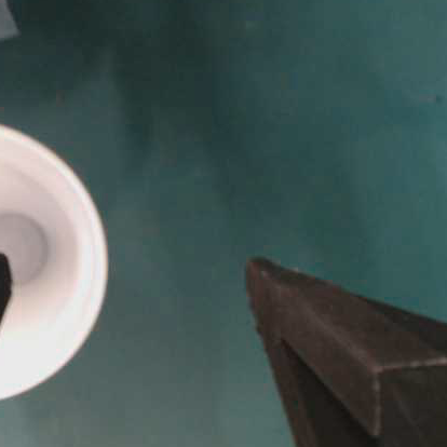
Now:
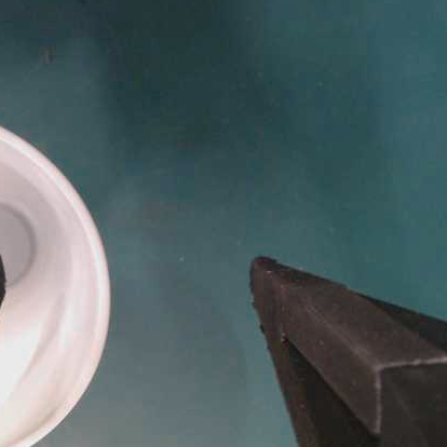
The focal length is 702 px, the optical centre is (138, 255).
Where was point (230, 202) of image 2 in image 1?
[209, 211]
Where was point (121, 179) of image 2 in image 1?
[119, 194]
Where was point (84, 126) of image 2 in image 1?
[89, 152]
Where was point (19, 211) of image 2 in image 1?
[37, 219]
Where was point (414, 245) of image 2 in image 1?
[362, 245]
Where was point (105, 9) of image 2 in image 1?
[105, 59]
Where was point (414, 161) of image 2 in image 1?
[358, 176]
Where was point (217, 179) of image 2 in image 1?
[197, 193]
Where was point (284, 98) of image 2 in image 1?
[250, 127]
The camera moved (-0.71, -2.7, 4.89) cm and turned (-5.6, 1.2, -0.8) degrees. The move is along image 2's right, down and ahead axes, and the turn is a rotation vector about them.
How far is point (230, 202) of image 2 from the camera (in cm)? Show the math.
In image 1: (209, 211)
Lens distortion: small
Without the rotation = (209, 211) rotated by (5.6, -1.2, 0.8) degrees = (196, 143)
Disparity in y = 143 - 202 = -59 px
Pixels from centre = 143 - 255 = -112 px
Depth = (focal length × move down - pixels from centre × move ahead) / disparity = (702 × (-2.7) - (-112) × 4.89) / (-59) = (-1895.4 - (-547.68)) / (-59) = -1347.72 / (-59) = 22.8 cm
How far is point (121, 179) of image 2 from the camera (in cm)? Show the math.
In image 1: (119, 194)
Lens distortion: small
Without the rotation = (119, 194) rotated by (5.6, -1.2, 0.8) degrees = (105, 124)
Disparity in y = 124 - 179 = -55 px
Pixels from centre = 124 - 255 = -131 px
Depth = (focal length × move down - pixels from centre × move ahead) / disparity = (702 × (-2.7) - (-131) × 4.89) / (-55) = (-1895.4 - (-640.59)) / (-55) = -1254.81 / (-55) = 22.8 cm
